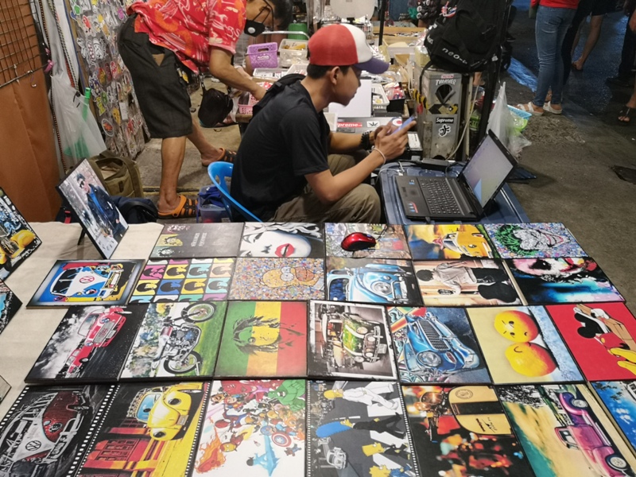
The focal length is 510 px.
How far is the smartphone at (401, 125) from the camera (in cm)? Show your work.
Edges: (392, 131), (414, 120)
Physical size across the line of sight: about 9.2 cm
Apparent size = sqrt((414 - 392)^2 + (131 - 120)^2) = 25 px
Distance = focal length * physical size / apparent size = 510 * 9.2 / 25 = 187.7 cm
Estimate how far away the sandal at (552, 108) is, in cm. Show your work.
Edges: (544, 105), (562, 111)
Physical size across the line of sight: about 16.1 cm
Apparent size = sqrt((562 - 544)^2 + (111 - 105)^2) = 19 px
Distance = focal length * physical size / apparent size = 510 * 16.1 / 19 = 432.2 cm
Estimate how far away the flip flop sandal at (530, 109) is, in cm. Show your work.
Edges: (518, 104), (542, 114)
Physical size across the line of sight: about 23.3 cm
Apparent size = sqrt((542 - 518)^2 + (114 - 104)^2) = 26 px
Distance = focal length * physical size / apparent size = 510 * 23.3 / 26 = 457.0 cm
